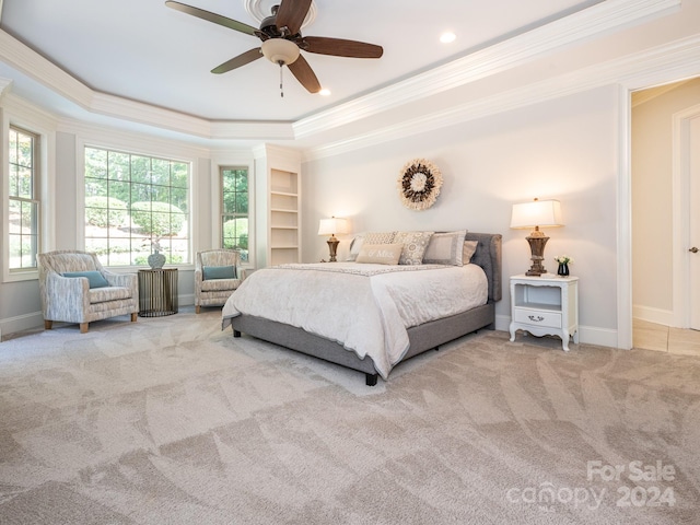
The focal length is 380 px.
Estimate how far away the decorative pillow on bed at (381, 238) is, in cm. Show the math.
Endpoints: (364, 238), (394, 237)
Actual size ~ 38.0 cm
Size in pixels = sqrt((394 - 364)**2 + (238 - 237)**2) = 30 px
Depth = focal length * actual size / size in pixels = 380 * 38.0 / 30 = 481.3 cm
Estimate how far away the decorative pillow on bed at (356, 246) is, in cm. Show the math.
Endpoints: (360, 234), (349, 261)
Actual size ~ 37.4 cm
Size in pixels = sqrt((360 - 349)**2 + (261 - 234)**2) = 29 px
Depth = focal length * actual size / size in pixels = 380 * 37.4 / 29 = 490.1 cm
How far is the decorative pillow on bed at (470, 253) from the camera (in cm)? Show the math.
Endpoints: (469, 240), (468, 263)
Actual size ~ 24.8 cm
Size in pixels = sqrt((469 - 468)**2 + (263 - 240)**2) = 23 px
Depth = focal length * actual size / size in pixels = 380 * 24.8 / 23 = 409.7 cm
